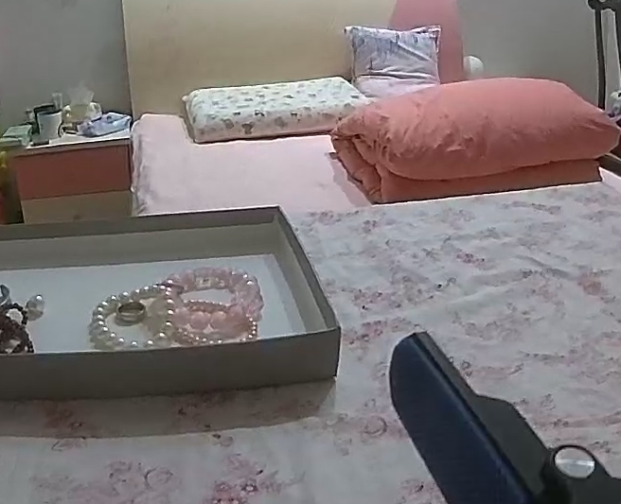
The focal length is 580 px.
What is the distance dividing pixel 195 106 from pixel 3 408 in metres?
1.893

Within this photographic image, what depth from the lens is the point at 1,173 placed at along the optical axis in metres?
2.054

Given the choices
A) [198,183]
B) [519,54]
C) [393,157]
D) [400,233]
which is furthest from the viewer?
[519,54]

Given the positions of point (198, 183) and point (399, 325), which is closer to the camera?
point (399, 325)

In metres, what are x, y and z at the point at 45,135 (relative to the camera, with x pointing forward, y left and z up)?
(2.024, 1.000, 0.440)

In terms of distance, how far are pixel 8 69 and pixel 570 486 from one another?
252.0cm

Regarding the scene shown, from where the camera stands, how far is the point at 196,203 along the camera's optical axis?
1.474 m

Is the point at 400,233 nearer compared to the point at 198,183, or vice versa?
the point at 400,233

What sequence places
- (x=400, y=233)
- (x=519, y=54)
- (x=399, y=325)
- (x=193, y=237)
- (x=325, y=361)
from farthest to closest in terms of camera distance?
(x=519, y=54) → (x=400, y=233) → (x=193, y=237) → (x=399, y=325) → (x=325, y=361)

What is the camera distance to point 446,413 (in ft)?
0.323

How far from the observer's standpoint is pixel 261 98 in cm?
213.3

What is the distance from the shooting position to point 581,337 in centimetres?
38.6

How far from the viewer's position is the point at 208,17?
220.3 cm

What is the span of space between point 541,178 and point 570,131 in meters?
0.143

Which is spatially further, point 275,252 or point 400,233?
point 400,233

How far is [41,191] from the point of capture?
79.75 inches

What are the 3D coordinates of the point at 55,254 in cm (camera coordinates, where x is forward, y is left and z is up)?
(47.8, 22.2, -0.5)

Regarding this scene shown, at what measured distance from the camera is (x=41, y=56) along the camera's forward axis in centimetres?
212.2

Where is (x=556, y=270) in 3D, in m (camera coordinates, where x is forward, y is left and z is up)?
(0.474, -0.215, -0.021)

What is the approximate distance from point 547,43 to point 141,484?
305.6cm

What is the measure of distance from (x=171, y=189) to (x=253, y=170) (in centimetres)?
25.5

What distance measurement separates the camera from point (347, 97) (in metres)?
2.117

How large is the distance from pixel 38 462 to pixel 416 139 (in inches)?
47.42
